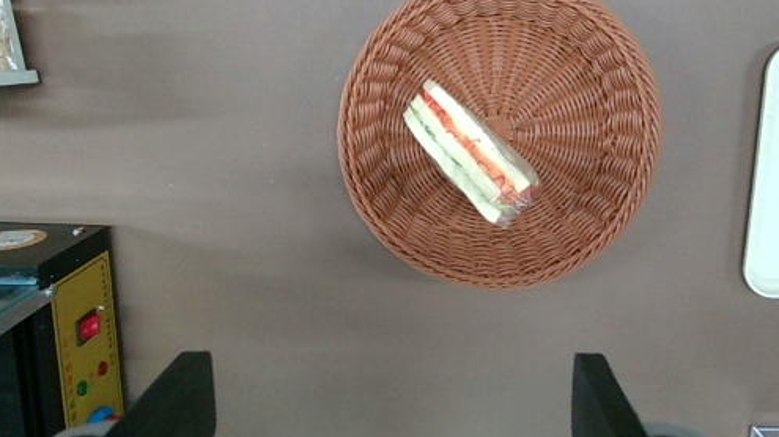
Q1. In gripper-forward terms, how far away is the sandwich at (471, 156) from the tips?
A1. Roughly 35.8 centimetres.

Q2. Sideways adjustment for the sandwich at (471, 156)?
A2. My estimate is 3.8 centimetres to the right.

